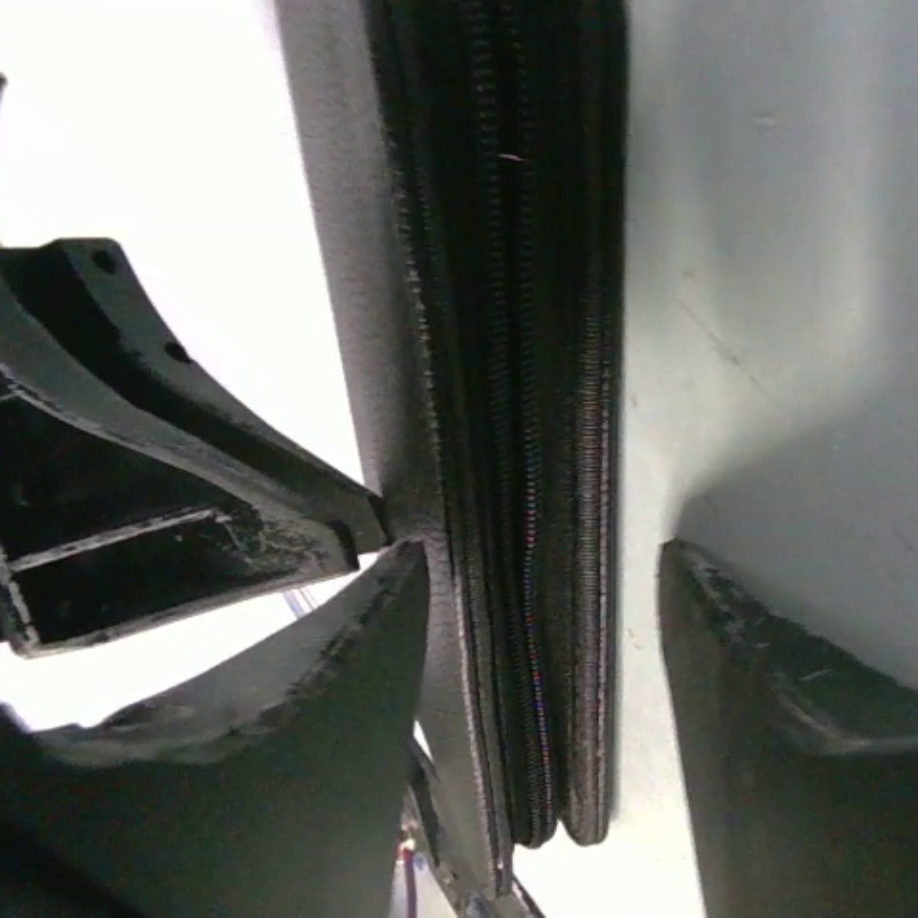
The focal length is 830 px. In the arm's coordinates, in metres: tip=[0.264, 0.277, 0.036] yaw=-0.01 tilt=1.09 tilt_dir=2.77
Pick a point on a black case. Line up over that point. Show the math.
Black case: at (459, 96)
Spot straight below the gripper: (645, 521)
Gap right in the picture ≈ -0.026 m
Gap up in the picture ≈ 0.075 m
Picture right, in the arm's axes = (cos(yaw), sin(yaw)) = (cos(-0.01), sin(-0.01)) = (1.000, -0.010)
Picture up, in the arm's axes = (-sin(yaw), cos(yaw)) = (0.010, 1.000)
Move = gap right · picture right + gap up · picture up = -0.026 · (1.000, -0.010) + 0.075 · (0.010, 1.000) = (-0.025, 0.075) m
New position = tip + move = (0.264, 0.277) + (-0.025, 0.075) = (0.239, 0.352) m
Distance to move = √((-0.025)² + 0.075²) = 0.079 m
Lined up already (within 0.02 m)? 0.079 ≥ 0.02, so no
